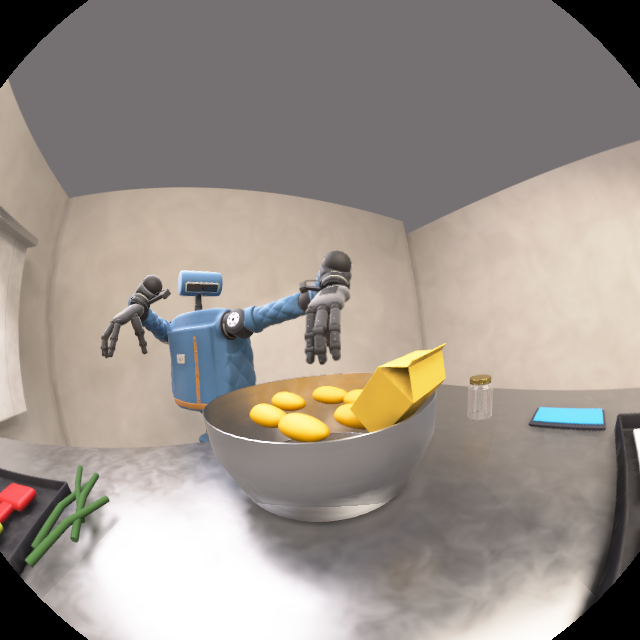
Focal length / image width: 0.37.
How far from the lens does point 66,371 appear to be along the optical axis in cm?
107.2

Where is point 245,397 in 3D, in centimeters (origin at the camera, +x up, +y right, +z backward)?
(-23.3, -22.4, -66.5)

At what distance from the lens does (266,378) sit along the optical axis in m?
1.88

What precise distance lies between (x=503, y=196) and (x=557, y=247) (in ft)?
2.47

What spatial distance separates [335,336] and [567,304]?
89.41 inches

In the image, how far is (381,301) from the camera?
2.55 metres

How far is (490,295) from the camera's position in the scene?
196.9 centimetres

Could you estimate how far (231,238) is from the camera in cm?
185.7

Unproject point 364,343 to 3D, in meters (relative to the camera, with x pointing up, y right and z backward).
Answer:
(-0.239, 0.452, -2.382)

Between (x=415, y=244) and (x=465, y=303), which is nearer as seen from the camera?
(x=465, y=303)

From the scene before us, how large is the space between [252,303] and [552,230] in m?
2.76

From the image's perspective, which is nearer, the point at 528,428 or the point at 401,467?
the point at 401,467

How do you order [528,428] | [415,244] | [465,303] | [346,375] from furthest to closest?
1. [415,244]
2. [465,303]
3. [346,375]
4. [528,428]

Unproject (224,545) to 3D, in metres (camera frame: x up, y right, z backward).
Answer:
(-0.370, -0.157, -0.242)

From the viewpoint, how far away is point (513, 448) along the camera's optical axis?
1.271ft

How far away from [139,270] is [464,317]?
3.12 m

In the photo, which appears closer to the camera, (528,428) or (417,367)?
(417,367)

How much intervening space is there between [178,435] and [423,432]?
6.104 ft

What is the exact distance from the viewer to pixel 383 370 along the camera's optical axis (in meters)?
0.33

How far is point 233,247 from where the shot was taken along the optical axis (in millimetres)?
1860

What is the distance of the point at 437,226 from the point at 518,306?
133.4 centimetres

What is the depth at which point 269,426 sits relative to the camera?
0.46 metres

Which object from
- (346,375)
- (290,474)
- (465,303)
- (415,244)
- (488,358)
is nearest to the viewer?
(290,474)
